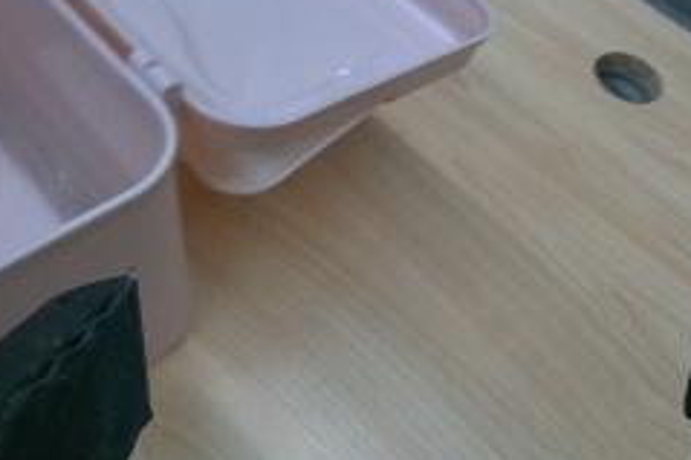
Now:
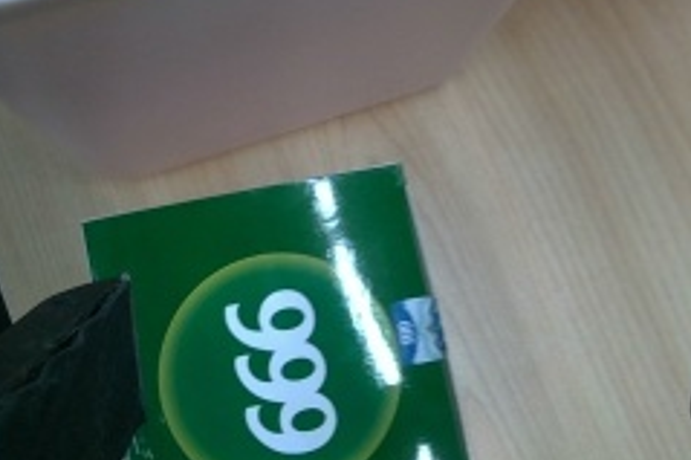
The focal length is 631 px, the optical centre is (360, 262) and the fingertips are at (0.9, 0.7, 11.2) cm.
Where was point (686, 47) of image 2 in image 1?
[368, 245]
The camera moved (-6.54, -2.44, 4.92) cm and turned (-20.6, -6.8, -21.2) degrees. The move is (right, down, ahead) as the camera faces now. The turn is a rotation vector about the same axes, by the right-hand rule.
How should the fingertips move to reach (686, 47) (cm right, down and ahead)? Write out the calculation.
In image 1: (368, 245)
Lens distortion: small
Without the rotation = (368, 245) rotated by (20.6, 6.8, 21.2) degrees = (496, 29)
Disparity in x = 496 - 686 = -190 px
Pixels from centre = 496 - 360 = 136 px
Depth = (focal length · move right - pixels from centre · move ahead) / disparity = (631 · (-6.54) - 136 · 4.92) / (-190) = (-4126.74 - 669.12) / (-190) = -4795.86 / (-190) = 25.2 cm
Right of the camera ≈ 13.1 cm
Down from the camera ≈ -8.7 cm
Offset = (right, down, depth) - fingertips = (13.1, -8.7, 25.2) - (0.9, 0.7, 11.2) = (12.2, -9.4, 14.0) cm
Is that point where the fingertips would close? no
